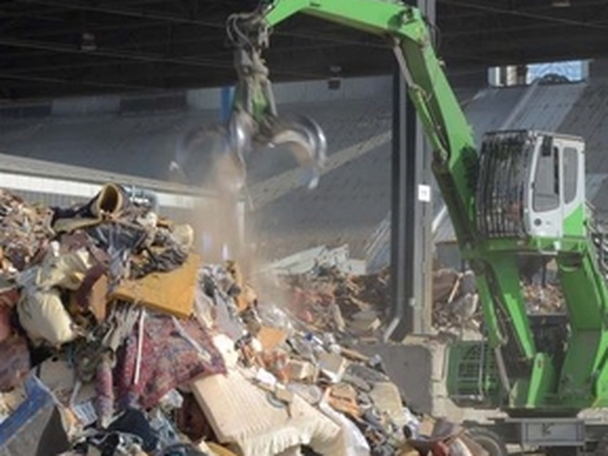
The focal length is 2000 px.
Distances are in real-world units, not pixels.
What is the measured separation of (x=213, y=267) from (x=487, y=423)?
4721 millimetres

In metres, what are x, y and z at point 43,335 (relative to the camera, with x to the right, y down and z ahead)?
(-2.46, 1.01, 18.86)

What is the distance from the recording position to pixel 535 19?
38768mm

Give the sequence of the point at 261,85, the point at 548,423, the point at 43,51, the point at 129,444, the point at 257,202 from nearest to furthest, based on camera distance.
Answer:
the point at 129,444
the point at 261,85
the point at 548,423
the point at 43,51
the point at 257,202

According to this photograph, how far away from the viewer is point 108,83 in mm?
46686

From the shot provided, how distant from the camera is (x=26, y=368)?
62.4 ft

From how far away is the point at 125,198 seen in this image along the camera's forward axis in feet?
73.5

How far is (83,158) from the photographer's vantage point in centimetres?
6614

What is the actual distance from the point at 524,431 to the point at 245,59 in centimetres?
690

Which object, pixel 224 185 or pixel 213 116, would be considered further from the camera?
pixel 213 116

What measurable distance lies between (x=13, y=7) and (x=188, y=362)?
2009cm

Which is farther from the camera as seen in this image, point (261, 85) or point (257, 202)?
point (257, 202)

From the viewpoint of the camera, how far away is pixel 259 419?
62.1 feet

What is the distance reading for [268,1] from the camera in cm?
2232

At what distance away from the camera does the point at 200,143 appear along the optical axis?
2190 centimetres

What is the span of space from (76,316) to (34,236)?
17.4 ft

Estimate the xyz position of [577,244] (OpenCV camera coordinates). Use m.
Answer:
(3.43, 0.21, 25.16)

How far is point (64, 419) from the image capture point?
695 inches

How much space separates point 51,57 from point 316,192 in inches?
780

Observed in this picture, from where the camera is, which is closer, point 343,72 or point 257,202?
point 343,72

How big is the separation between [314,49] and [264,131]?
20204 mm

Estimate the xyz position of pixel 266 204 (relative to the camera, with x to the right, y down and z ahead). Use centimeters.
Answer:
(-111, -68, 5865)

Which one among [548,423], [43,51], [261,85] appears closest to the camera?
[261,85]
